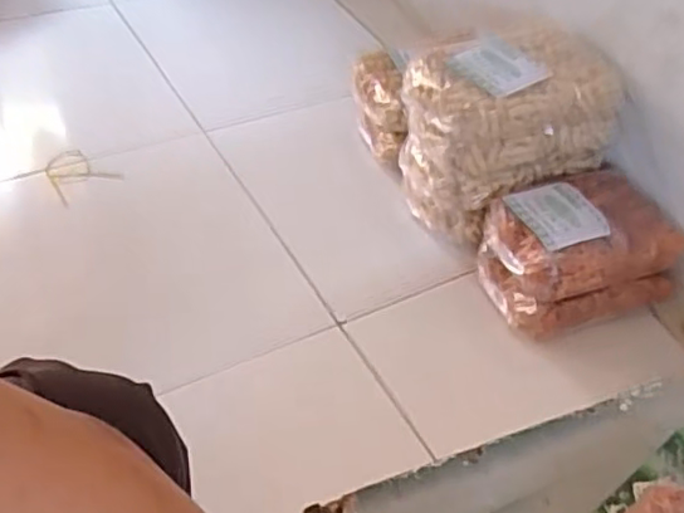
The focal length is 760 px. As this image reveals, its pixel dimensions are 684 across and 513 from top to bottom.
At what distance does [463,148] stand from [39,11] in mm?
866

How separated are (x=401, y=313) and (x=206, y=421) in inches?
10.92

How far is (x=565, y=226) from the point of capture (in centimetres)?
90.9

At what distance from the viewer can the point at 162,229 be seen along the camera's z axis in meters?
1.052

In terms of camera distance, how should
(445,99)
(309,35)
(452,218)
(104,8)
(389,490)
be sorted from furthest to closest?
(309,35) > (104,8) > (452,218) > (445,99) > (389,490)

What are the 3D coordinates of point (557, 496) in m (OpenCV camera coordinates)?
(0.172, 0.191, 0.611)

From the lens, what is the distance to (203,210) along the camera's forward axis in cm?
107.3

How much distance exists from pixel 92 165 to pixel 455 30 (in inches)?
30.74

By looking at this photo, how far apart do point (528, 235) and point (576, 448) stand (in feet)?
1.066

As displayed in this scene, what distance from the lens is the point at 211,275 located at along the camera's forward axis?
1.047m

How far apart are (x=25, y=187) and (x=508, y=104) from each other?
63.8 centimetres

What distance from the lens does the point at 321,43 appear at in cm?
155.1

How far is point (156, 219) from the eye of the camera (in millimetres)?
1053

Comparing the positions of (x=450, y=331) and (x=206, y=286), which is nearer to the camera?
(x=450, y=331)

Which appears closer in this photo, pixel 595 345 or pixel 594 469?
pixel 594 469

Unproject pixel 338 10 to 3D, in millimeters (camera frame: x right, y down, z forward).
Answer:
(-7, -488, 1508)

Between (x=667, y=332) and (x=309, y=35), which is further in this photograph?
(x=309, y=35)

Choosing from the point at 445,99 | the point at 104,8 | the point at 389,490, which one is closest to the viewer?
the point at 389,490

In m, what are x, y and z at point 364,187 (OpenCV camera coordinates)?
(0.035, -0.109, 1.212)

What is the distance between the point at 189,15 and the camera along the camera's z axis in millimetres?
1552

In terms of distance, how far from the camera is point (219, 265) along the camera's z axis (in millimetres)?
1053

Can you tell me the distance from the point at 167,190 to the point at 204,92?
634 mm

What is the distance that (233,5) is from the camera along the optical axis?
1.538 meters
